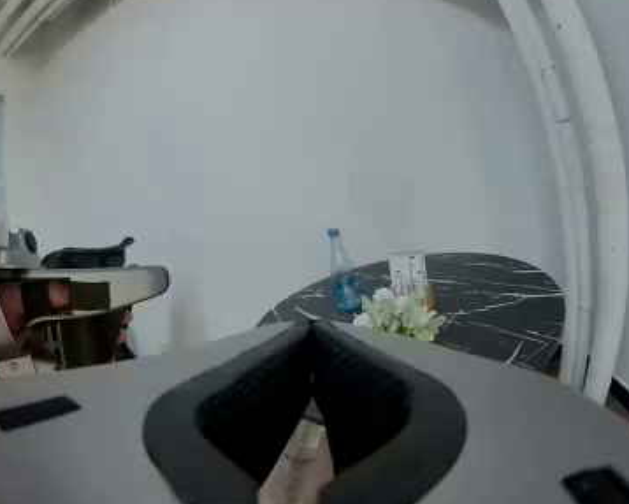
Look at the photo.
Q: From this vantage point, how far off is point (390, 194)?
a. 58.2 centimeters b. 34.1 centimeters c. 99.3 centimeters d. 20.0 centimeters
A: c. 99.3 centimeters
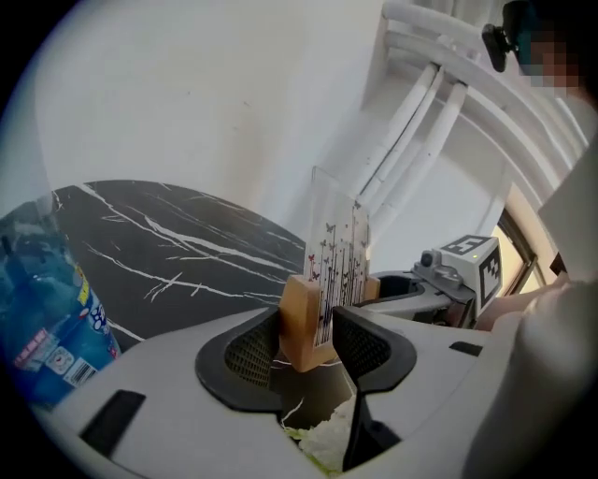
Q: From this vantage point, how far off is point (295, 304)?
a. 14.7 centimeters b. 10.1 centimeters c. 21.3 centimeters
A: b. 10.1 centimeters
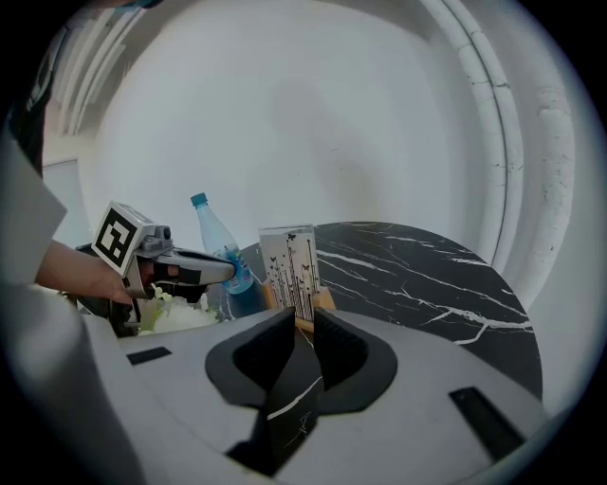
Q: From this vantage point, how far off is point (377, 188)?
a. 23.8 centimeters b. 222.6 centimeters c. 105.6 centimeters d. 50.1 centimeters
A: d. 50.1 centimeters
